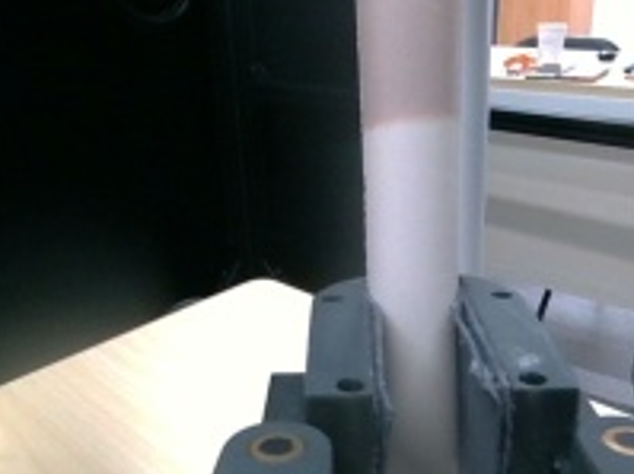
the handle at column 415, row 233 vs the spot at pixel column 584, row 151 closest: handle at column 415, row 233
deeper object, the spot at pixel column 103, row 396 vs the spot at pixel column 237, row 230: spot at pixel column 237, row 230
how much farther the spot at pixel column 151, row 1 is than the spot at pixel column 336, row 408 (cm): 149
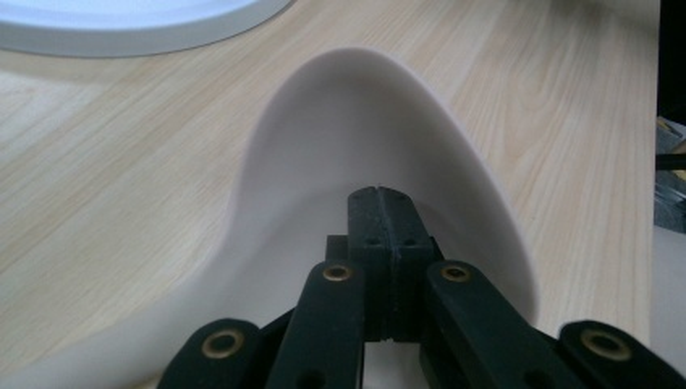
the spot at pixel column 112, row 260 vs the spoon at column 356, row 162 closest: spot at pixel column 112, row 260
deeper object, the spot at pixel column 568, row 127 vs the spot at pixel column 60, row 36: spot at pixel column 568, row 127
